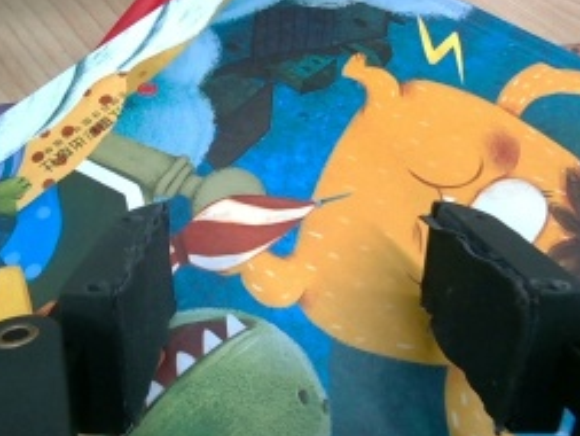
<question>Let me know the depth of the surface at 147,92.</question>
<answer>5.4 in</answer>
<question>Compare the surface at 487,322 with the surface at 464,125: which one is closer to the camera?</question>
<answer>the surface at 487,322</answer>
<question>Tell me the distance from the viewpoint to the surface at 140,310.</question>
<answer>2.8 in</answer>
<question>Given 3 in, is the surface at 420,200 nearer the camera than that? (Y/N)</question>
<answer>N</answer>
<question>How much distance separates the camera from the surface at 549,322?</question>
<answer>2.7 in</answer>
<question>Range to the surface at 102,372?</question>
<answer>2.5 in</answer>
